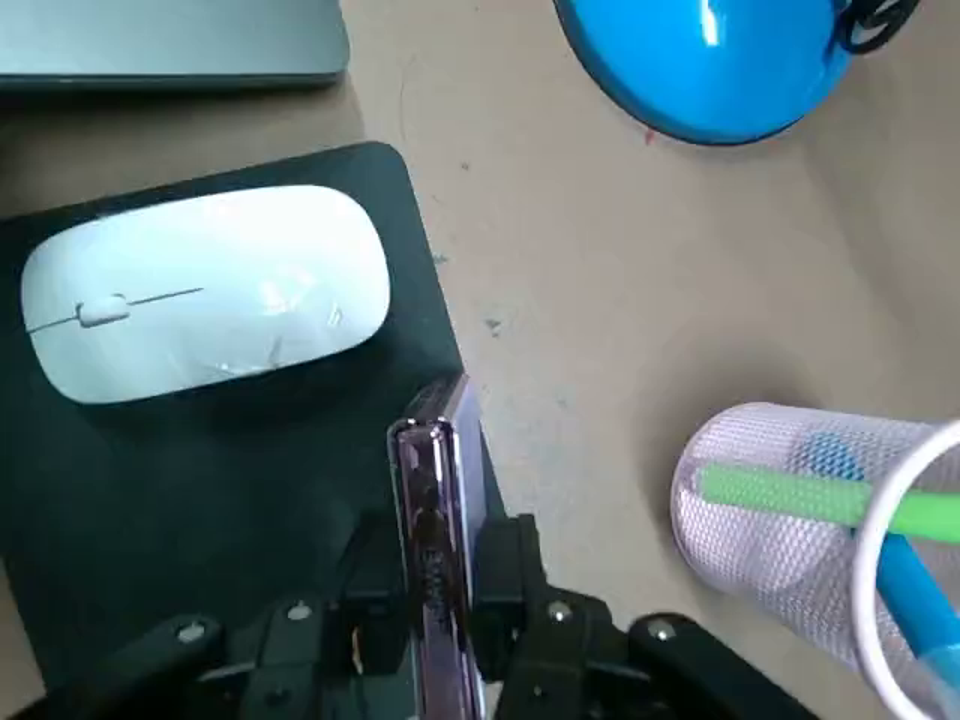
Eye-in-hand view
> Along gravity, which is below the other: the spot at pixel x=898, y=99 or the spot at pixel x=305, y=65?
the spot at pixel x=898, y=99
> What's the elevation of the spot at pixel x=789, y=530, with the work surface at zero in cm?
6.4 centimeters
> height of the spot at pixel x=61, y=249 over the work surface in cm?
2.1 centimeters
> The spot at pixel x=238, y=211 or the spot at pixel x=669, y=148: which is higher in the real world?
the spot at pixel x=238, y=211
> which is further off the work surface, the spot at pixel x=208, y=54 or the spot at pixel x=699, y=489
the spot at pixel x=208, y=54
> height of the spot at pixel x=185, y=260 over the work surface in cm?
2.7 centimeters
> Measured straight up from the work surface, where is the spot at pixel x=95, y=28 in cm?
4.7 centimeters
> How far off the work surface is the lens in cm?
21.8 centimeters
